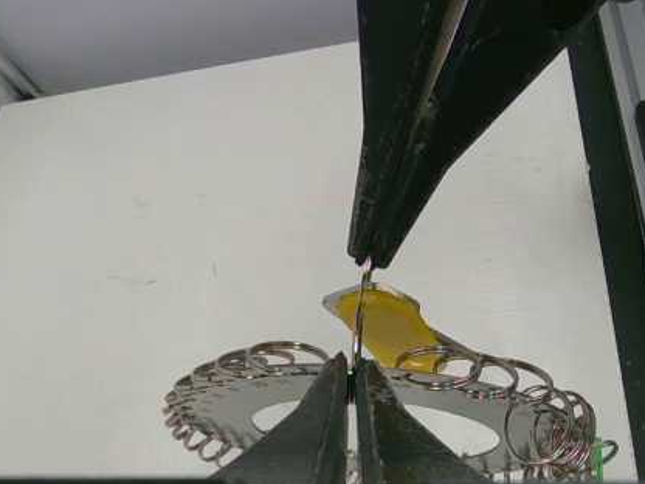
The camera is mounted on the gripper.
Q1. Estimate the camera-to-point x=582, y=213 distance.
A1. 50.6 cm

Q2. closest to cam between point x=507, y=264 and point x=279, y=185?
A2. point x=507, y=264

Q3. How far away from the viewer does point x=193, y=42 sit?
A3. 79.4 cm

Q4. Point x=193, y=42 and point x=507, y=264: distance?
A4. 50.5 cm

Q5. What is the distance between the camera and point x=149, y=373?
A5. 54.6 cm

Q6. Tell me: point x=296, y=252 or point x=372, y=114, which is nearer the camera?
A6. point x=372, y=114

